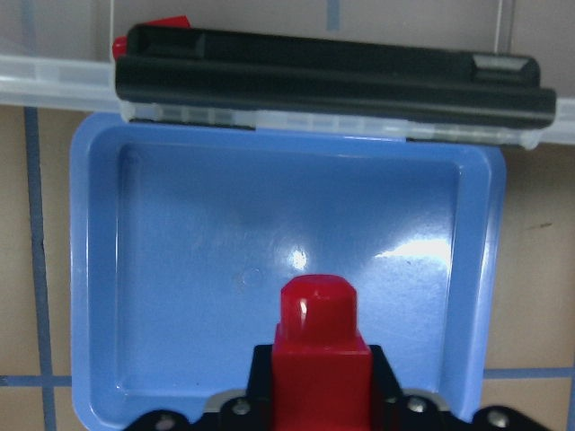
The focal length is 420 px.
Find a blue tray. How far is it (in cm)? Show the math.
Pixel: (196, 220)
Edge pixels: (72, 272), (493, 272)
Span in the image = 493 - 72 = 421 px
Actual span ≈ 33.4 cm
Distance = focal length × actual span / span in the image = 420 × 33.4 / 421 = 33.3 cm
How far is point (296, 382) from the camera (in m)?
0.135
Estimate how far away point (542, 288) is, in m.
0.371
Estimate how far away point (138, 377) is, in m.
0.356
